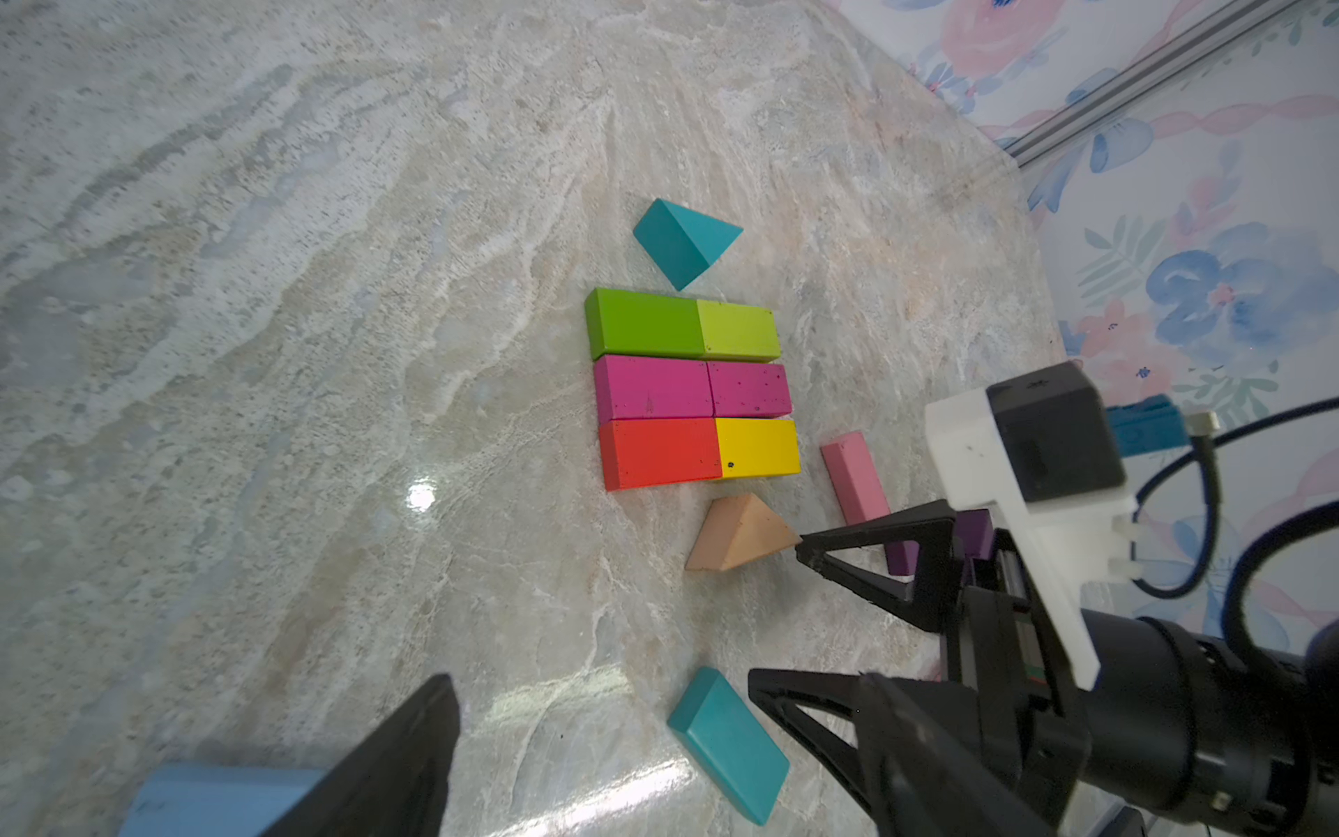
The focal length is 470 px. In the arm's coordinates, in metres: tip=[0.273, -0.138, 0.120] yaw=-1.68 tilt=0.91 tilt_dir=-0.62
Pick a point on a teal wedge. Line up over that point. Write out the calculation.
Teal wedge: pixel (683, 240)
Where the gripper would land: (512, 637)
Gap right in the picture ≈ 0.066 m
Gap up in the picture ≈ 0.177 m
Picture right, in the arm's axes = (cos(yaw), sin(yaw)) = (cos(-1.68), sin(-1.68)) = (-0.109, -0.994)
Picture up, in the arm's axes = (-sin(yaw), cos(yaw)) = (0.994, -0.109)
Move = gap right * picture right + gap up * picture up = 0.066 * (-0.109, -0.994) + 0.177 * (0.994, -0.109) = (0.169, -0.085) m
New position = tip + move = (0.273, -0.138) + (0.169, -0.085) = (0.442, -0.223) m
Length of the move = sqrt(0.169^2 + (-0.085)^2) = 0.189 m
Already lined up (within 0.02 m)? 0.189 >= 0.02, so no
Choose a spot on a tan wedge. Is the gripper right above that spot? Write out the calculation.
Tan wedge: pixel (738, 538)
Where the gripper would land: (512, 637)
Gap right in the picture ≈ 0.094 m
Gap up in the picture ≈ 0.036 m
Picture right, in the arm's axes = (cos(yaw), sin(yaw)) = (cos(-1.68), sin(-1.68)) = (-0.109, -0.994)
Picture up, in the arm's axes = (-sin(yaw), cos(yaw)) = (0.994, -0.109)
Move = gap right * picture right + gap up * picture up = 0.094 * (-0.109, -0.994) + 0.036 * (0.994, -0.109) = (0.026, -0.097) m
New position = tip + move = (0.273, -0.138) + (0.026, -0.097) = (0.299, -0.235) m
Length of the move = sqrt(0.026^2 + (-0.097)^2) = 0.100 m
Lined up (within 0.02 m)? 0.100 >= 0.02, so no
